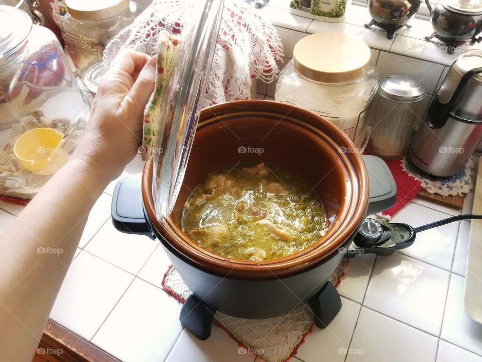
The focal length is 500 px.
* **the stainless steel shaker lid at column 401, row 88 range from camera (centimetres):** 80.7
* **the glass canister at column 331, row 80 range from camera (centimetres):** 76.4
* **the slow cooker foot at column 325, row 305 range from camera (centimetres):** 69.9
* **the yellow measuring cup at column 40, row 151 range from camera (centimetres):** 86.2
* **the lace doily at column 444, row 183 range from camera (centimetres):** 85.1
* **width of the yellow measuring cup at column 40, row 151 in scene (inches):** 3.1
